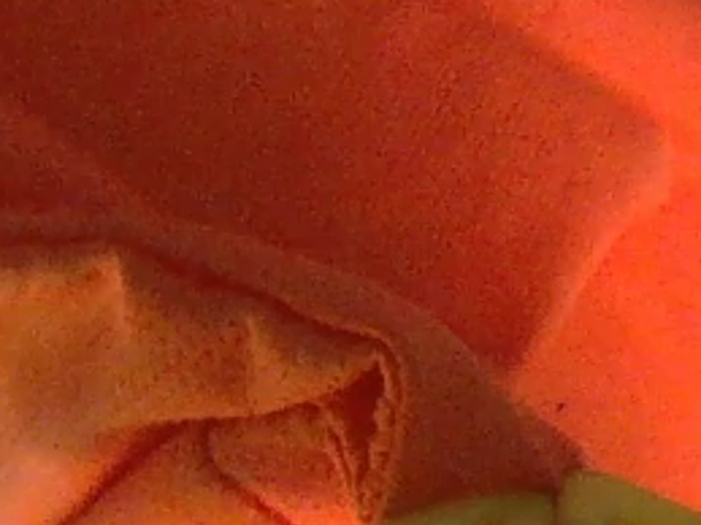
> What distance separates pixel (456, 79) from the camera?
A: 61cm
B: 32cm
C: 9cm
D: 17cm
D
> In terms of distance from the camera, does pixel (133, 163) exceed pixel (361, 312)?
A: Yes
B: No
A
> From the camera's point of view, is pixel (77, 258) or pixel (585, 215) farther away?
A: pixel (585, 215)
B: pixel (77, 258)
A
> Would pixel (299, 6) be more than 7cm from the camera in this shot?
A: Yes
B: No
A
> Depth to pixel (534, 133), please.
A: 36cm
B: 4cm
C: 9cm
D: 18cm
D
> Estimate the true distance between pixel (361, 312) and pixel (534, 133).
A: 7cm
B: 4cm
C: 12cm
A
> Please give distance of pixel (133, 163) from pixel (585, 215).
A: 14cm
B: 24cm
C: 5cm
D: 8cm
D
